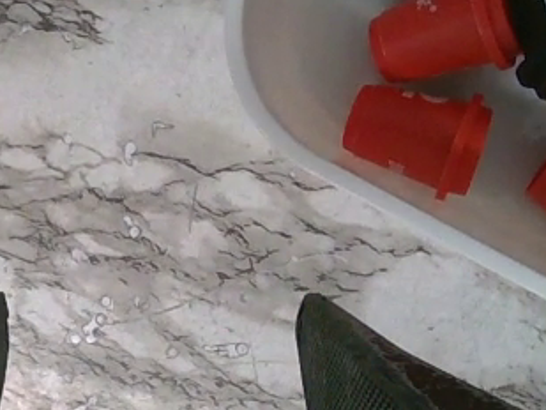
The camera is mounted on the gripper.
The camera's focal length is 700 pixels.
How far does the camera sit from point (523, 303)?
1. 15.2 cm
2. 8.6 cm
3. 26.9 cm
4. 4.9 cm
3
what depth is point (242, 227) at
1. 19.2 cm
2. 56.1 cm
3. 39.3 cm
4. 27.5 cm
4
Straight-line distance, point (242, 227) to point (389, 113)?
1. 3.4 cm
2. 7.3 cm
2
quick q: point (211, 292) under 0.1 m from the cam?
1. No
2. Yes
1
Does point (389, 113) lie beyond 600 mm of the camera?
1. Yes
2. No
2
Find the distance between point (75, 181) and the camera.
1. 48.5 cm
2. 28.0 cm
2
